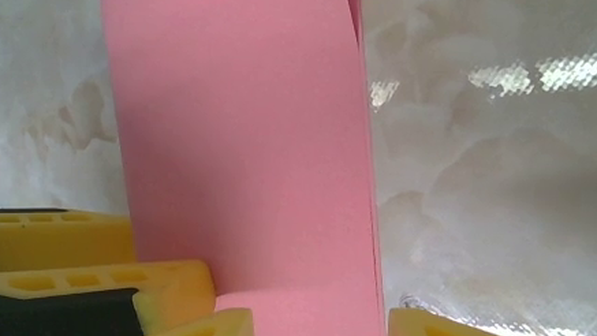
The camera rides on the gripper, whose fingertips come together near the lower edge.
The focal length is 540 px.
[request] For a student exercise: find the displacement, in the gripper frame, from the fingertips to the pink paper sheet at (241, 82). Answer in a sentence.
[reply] Move 0.9 inches left, 0.7 inches up and 3.1 inches forward.
